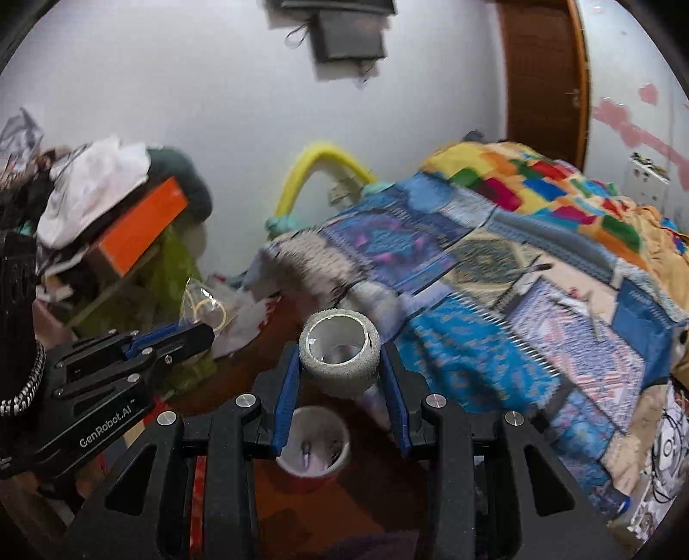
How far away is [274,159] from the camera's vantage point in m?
1.061

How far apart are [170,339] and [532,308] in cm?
49.2

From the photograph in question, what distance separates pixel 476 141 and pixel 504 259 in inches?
70.50

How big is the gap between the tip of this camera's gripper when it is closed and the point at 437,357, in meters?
0.282

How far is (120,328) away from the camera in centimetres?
53.4

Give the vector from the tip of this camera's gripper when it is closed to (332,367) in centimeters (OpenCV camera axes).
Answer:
(-0.2, -0.4, -2.7)

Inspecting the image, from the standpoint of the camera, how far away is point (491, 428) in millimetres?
64

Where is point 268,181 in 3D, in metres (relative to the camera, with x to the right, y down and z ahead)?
(-0.302, -0.463, 1.096)

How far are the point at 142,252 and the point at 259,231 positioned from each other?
2.462 feet

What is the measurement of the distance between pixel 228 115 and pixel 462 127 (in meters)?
1.829

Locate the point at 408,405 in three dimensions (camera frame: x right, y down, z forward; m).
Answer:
(0.022, 0.037, 0.074)

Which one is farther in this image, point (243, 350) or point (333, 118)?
point (333, 118)

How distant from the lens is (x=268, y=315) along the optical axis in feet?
3.526

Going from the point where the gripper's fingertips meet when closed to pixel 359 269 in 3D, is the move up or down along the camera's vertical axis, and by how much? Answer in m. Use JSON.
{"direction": "up", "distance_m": 0.066}

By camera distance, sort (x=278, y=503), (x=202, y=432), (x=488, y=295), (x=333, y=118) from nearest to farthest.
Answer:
1. (x=202, y=432)
2. (x=488, y=295)
3. (x=278, y=503)
4. (x=333, y=118)

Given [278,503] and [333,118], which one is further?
[333,118]

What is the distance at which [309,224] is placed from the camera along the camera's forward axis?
1339 mm

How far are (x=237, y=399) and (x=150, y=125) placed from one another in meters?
1.080

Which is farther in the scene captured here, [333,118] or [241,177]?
[333,118]

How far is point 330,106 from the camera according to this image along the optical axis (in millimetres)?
1071

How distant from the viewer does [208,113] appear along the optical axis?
78.2 cm

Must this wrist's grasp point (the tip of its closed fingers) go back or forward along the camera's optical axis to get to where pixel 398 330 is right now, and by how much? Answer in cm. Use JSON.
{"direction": "forward", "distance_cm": 28.2}

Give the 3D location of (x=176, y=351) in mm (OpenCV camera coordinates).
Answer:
(-89, 37, 127)

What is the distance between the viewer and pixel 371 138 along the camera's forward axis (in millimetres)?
1305

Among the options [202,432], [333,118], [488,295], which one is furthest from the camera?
[333,118]

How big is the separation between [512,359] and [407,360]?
16.5 centimetres

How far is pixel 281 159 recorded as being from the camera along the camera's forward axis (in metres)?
1.081
